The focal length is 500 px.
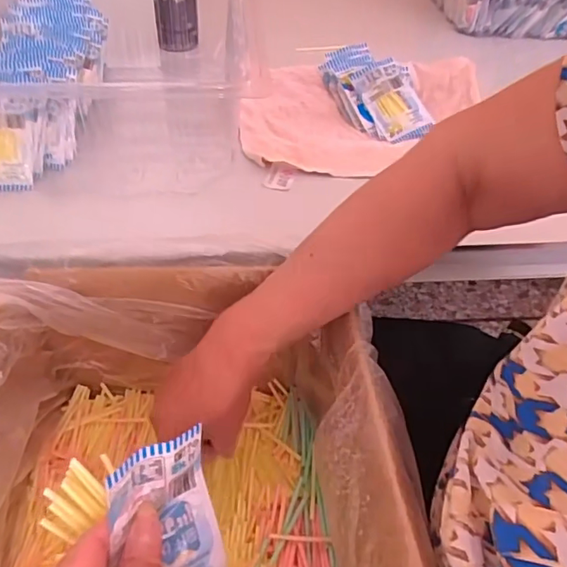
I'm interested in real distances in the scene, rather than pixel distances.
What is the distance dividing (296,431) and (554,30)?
867 mm

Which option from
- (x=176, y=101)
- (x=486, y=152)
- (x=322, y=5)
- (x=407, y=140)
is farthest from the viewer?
(x=322, y=5)

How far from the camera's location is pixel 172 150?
56.6 cm

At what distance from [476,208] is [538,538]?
0.189 metres

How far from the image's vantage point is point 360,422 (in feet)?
1.100

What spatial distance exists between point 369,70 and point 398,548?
1.724 ft

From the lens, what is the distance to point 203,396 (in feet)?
1.232

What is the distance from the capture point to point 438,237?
0.344m

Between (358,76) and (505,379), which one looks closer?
(505,379)

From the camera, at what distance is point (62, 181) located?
52.3 centimetres

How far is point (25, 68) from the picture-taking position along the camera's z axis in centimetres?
51.5

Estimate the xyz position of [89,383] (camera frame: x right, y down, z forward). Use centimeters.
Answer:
(-19.3, 9.8, 49.8)

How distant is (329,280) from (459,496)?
150mm

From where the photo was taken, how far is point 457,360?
0.500 metres

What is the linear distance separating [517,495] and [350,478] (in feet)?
0.353

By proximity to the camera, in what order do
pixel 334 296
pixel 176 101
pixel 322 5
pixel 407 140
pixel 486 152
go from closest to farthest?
1. pixel 486 152
2. pixel 334 296
3. pixel 407 140
4. pixel 176 101
5. pixel 322 5

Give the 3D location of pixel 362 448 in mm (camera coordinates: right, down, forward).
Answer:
(48, 102, 325)

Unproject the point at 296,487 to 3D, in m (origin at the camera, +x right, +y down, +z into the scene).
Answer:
(0.010, 0.171, 0.443)

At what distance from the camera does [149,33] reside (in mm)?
762

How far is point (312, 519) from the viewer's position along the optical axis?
432 millimetres

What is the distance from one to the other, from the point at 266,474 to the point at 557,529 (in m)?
0.271

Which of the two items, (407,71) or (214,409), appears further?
(407,71)

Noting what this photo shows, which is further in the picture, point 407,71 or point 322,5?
point 322,5
